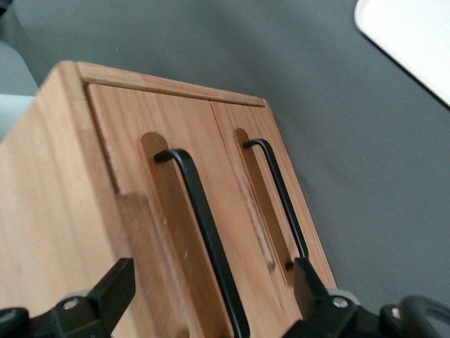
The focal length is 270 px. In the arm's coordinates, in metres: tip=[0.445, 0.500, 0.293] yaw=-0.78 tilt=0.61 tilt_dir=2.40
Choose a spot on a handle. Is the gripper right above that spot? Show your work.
Handle: at (223, 276)
Going straight down, the gripper lands at: (340, 176)
Error right in the image ≈ -0.011 m
Error up in the image ≈ -0.025 m
Image right, in the arm's axes = (cos(yaw), sin(yaw)) = (cos(-0.78), sin(-0.78)) = (0.711, -0.703)
Image up, in the arm's axes = (-sin(yaw), cos(yaw)) = (0.703, 0.711)
Move = error right × image right + error up × image up = -0.011 × (0.711, -0.703) + (-0.025) × (0.703, 0.711) = (-0.025, -0.010) m
Goal = tip + move = (0.445, 0.500) + (-0.025, -0.010) = (0.420, 0.490) m
Distance to move = √((-0.025)² + (-0.010)²) = 0.027 m
Lined up (within 0.02 m)? 0.027 ≥ 0.02, so no
